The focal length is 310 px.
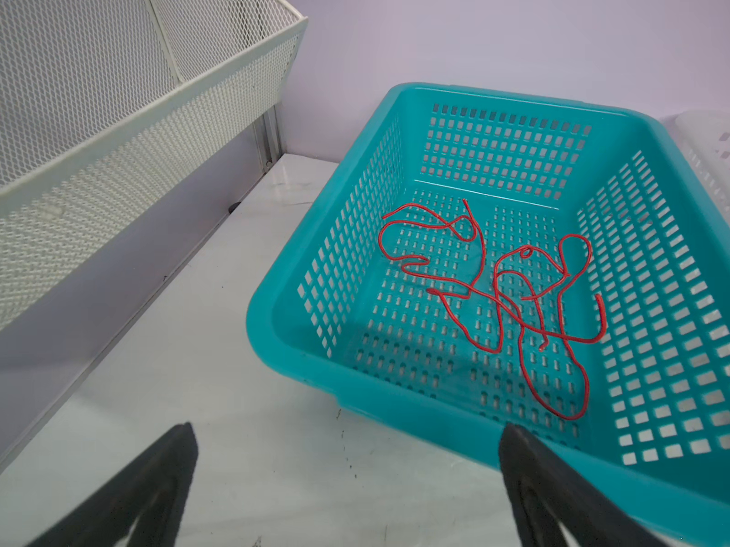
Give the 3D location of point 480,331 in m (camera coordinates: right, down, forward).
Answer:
(0.099, 0.047, 0.274)

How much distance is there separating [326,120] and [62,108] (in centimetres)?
31.2

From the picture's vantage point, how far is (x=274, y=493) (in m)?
0.198

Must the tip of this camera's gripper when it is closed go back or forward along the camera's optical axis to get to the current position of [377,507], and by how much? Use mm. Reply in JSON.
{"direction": "forward", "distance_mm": 102}

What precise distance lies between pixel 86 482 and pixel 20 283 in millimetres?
163

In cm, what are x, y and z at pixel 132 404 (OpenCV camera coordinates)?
(-17.8, 9.4, 22.8)

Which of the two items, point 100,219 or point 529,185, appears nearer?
point 100,219

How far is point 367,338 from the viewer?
0.883ft

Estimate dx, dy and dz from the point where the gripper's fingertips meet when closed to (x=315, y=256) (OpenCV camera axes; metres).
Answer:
(-0.027, -0.060, 0.108)

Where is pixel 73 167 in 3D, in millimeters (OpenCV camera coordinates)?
(-98, -33, 99)

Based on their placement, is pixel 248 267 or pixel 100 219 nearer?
pixel 100 219

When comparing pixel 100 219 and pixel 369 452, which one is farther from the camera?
pixel 369 452

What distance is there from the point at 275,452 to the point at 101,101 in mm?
267

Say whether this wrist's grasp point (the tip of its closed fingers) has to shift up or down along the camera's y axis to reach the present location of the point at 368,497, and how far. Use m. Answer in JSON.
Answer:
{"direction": "down", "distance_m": 0.084}

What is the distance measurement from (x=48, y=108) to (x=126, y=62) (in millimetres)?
67

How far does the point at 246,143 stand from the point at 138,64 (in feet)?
0.677

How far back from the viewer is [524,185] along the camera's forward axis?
0.375 metres

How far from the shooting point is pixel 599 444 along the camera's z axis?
0.219 metres

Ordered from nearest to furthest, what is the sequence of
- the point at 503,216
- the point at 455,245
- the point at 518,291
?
the point at 518,291 → the point at 455,245 → the point at 503,216

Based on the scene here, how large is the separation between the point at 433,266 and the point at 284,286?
0.612 feet

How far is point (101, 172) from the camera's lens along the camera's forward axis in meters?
0.112

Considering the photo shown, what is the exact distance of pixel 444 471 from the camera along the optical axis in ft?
0.689

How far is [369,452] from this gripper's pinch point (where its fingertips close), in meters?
0.138

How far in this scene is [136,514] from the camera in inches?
2.66

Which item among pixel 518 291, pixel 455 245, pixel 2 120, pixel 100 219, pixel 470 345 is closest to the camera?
pixel 100 219

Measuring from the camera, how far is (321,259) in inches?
8.38

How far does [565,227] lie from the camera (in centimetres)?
36.0
